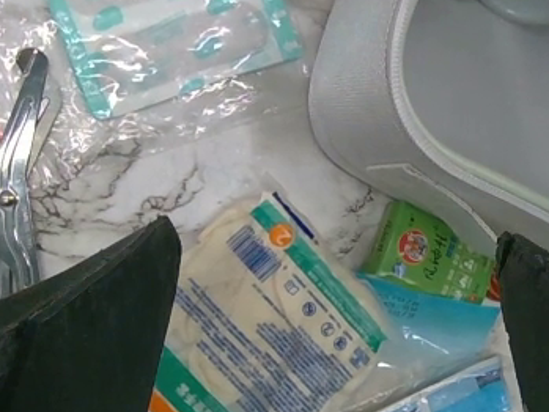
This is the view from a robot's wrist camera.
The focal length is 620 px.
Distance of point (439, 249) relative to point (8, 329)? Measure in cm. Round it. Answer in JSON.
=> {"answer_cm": 21}
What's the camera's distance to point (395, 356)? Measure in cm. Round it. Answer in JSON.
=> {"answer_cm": 27}
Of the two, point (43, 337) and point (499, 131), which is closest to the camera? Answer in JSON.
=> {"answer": "point (43, 337)"}
